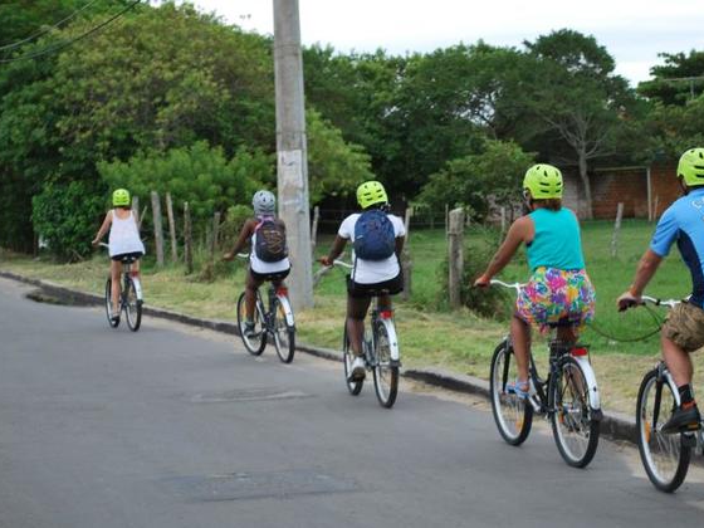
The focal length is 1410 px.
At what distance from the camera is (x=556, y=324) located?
879 cm

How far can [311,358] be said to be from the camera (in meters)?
15.1

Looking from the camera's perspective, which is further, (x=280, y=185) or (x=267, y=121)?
(x=267, y=121)

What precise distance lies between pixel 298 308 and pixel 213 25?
21.8 meters

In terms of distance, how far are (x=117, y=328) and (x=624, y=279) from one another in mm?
10649

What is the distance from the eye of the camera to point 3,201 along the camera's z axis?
45083 mm

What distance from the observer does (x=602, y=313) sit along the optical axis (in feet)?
62.9

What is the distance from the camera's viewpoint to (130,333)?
1830 centimetres

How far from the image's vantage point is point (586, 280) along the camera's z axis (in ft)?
29.2

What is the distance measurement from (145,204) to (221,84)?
6.26m

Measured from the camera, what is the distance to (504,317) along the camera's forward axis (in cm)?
1801

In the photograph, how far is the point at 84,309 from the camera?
23131 millimetres

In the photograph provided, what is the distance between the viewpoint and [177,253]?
31.4 metres

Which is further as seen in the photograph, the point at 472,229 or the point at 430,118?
the point at 430,118

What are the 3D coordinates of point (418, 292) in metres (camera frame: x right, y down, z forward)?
(0.95, 0.41, 20.31)

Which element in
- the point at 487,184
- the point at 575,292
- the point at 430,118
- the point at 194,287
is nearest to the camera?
the point at 575,292

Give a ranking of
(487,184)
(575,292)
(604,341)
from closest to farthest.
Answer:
(575,292)
(604,341)
(487,184)

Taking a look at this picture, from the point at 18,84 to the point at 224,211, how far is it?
9782 mm

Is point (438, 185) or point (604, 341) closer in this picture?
point (604, 341)

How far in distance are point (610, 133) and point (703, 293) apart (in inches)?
2089

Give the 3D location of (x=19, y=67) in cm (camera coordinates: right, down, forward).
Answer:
(-923, -546, 3959)

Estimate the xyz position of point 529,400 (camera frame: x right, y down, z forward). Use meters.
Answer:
(1.15, 0.88, 9.12)

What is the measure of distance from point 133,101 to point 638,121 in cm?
2890
